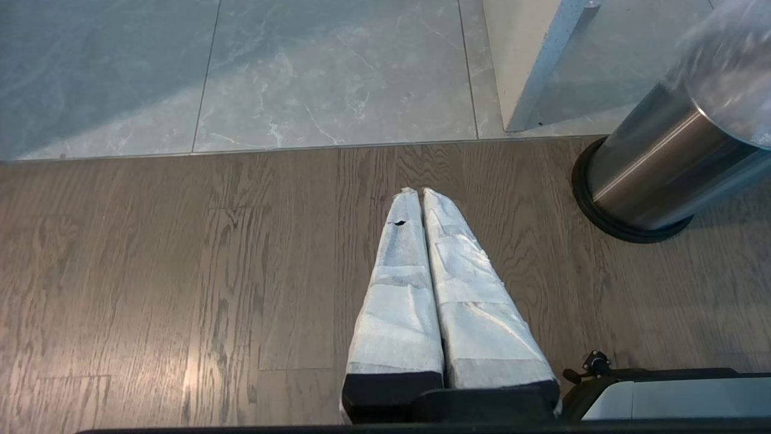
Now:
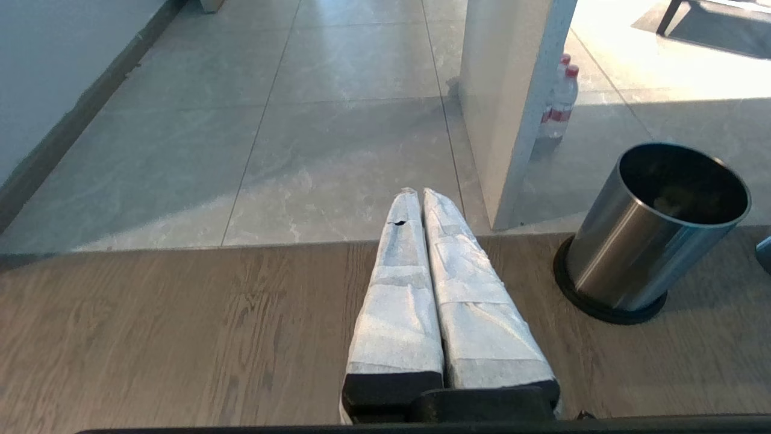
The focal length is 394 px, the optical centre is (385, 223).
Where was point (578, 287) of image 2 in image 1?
[596, 199]
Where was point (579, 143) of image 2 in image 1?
[618, 16]
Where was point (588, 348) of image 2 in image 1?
[600, 269]
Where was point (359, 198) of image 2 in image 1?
[349, 90]
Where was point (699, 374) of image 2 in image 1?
[713, 295]
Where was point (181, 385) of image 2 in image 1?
[168, 309]
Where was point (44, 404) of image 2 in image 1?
[27, 329]
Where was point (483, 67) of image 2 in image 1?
out of view
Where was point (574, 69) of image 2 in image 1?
out of view
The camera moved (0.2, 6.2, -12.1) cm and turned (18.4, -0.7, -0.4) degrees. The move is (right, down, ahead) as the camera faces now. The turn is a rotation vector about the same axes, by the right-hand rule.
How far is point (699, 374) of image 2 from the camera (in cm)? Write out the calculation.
Same point in image 1: (713, 295)
Lens distortion: small
Corrected for the turn = (713, 295) rotated by (-18.4, 0.7, 0.4) degrees = (762, 444)
Parallax in y = 444 − 374 = 70 px
Pixels from centre = 444 − 223 = 221 px
Depth = (focal length × move down − pixels from centre × move ahead) ÷ parallax = (394 × 6.2 − 221 × (-12.1)) ÷ 70 = (2442.8 − (-2674.1)) ÷ 70 = 5116.9 ÷ 70 = 73.1 cm
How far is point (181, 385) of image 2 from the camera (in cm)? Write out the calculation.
Same point in image 1: (168, 309)
Lens distortion: small
Corrected for the turn = (168, 309) rotated by (-18.4, 0.7, 0.4) degrees = (144, 454)
Parallax in y = 454 − 385 = 69 px
Pixels from centre = 454 − 223 = 231 px
Depth = (focal length × move down − pixels from centre × move ahead) ÷ parallax = (394 × 6.2 − 231 × (-12.1)) ÷ 69 = (2442.8 − (-2795.1)) ÷ 69 = 5237.9 ÷ 69 = 75.9 cm
